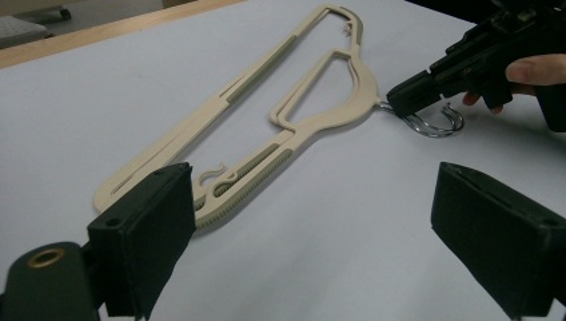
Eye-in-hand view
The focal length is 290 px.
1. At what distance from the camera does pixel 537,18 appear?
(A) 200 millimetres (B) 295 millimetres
(A)
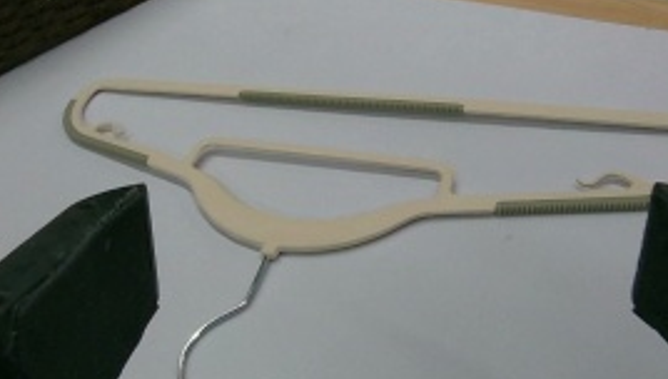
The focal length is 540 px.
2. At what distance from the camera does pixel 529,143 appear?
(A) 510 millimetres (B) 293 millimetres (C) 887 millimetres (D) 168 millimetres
(B)
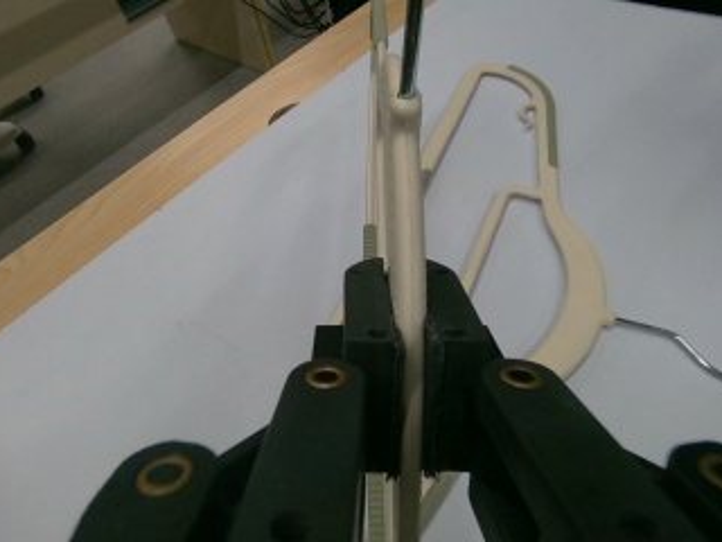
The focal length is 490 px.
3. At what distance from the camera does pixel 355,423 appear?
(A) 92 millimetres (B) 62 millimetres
(B)
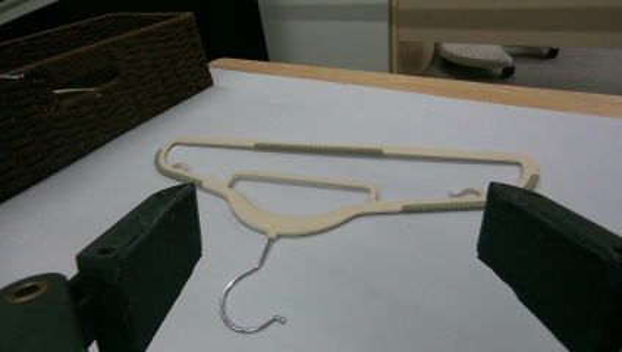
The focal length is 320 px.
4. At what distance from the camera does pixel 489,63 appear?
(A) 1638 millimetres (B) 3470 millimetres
(A)
